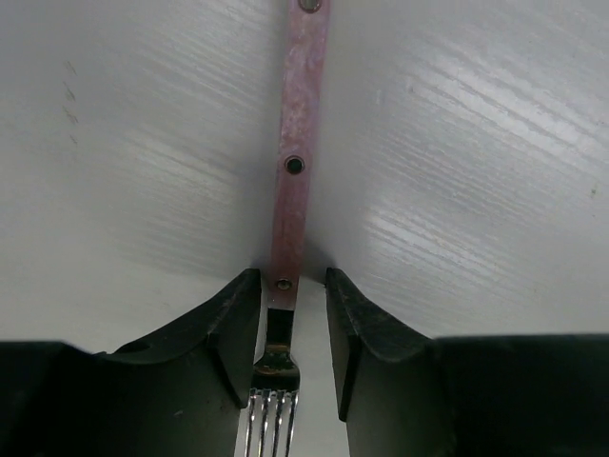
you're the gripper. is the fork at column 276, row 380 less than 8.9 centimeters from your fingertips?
Yes.
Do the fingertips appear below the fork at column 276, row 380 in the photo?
No.
